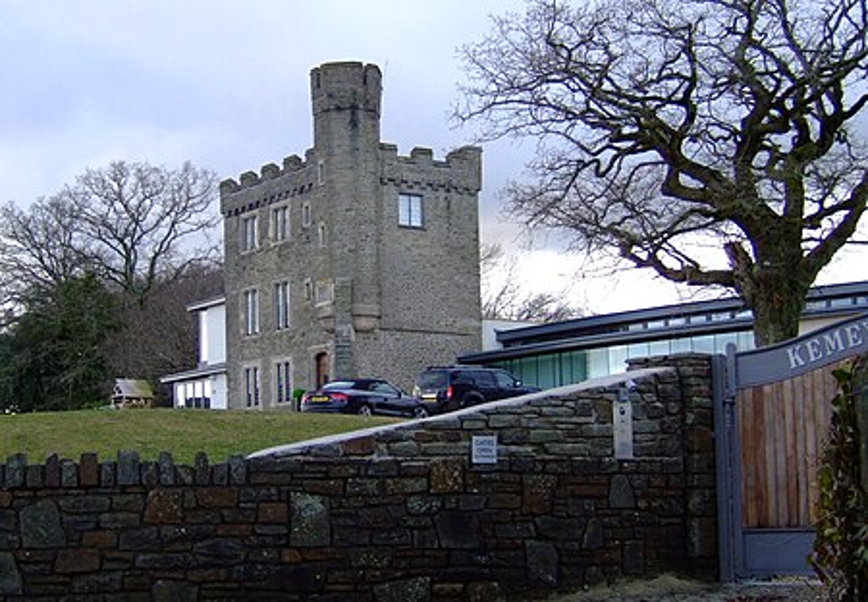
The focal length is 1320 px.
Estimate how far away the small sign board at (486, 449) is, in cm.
1256.2
